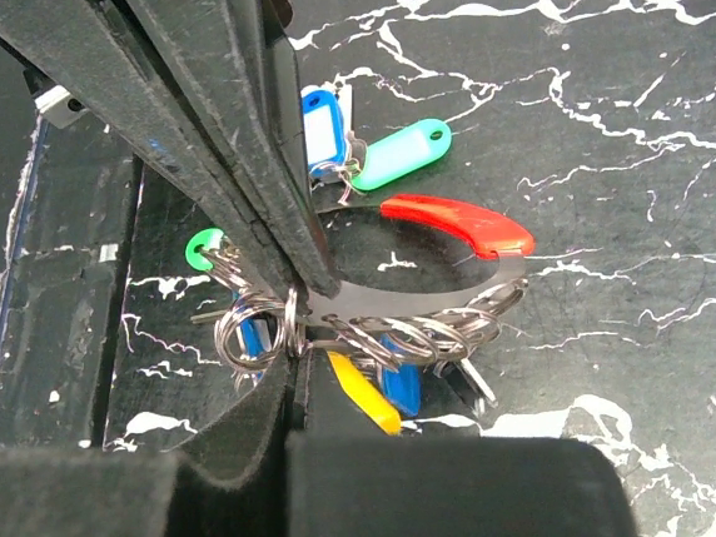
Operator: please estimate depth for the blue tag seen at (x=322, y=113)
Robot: Approx. 10.1 inches
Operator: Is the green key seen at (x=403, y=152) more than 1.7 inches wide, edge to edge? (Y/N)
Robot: N
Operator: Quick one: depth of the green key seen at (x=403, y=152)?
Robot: Approx. 9.3 inches
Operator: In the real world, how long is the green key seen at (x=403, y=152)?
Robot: Approx. 1.7 inches
